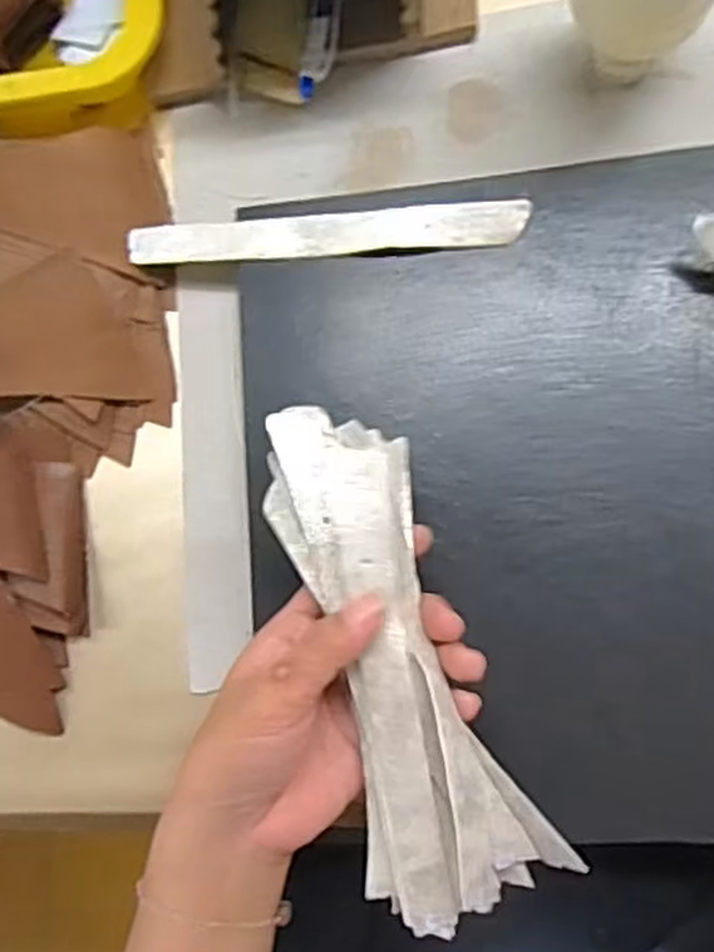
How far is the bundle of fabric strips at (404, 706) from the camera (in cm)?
34.3
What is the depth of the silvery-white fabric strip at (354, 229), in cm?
41.9
